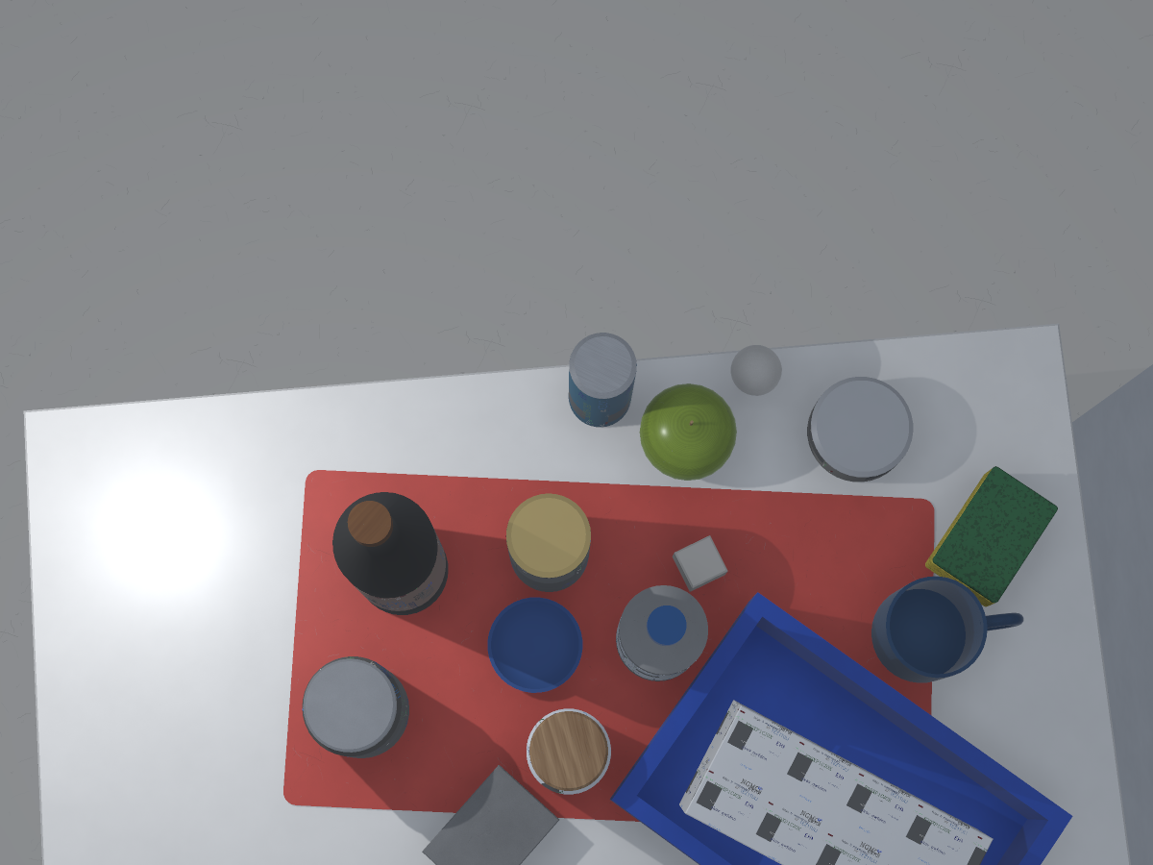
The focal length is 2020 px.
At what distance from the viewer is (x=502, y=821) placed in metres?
1.624

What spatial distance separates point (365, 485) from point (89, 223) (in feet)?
3.779

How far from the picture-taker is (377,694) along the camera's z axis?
1.559 meters

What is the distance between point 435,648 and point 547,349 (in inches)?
41.02

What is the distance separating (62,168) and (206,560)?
3.888 feet

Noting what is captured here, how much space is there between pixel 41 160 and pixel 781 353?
53.74 inches

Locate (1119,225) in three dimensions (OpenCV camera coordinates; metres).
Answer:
(0.727, -0.277, 2.709)

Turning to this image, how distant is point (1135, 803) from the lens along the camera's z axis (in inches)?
86.85

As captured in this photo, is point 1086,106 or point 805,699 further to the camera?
point 1086,106

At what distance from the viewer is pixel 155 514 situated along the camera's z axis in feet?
5.556

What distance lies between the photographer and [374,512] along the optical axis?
1391 mm

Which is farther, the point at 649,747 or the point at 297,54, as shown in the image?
the point at 297,54

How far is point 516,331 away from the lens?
2677mm

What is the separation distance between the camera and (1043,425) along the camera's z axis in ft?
5.620

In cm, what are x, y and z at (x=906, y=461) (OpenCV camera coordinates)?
(27.8, 2.5, 170.7)

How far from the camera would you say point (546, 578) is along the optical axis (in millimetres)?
1570

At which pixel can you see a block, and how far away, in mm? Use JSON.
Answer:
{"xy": [699, 563], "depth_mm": 1656}

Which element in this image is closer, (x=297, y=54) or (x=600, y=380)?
(x=600, y=380)
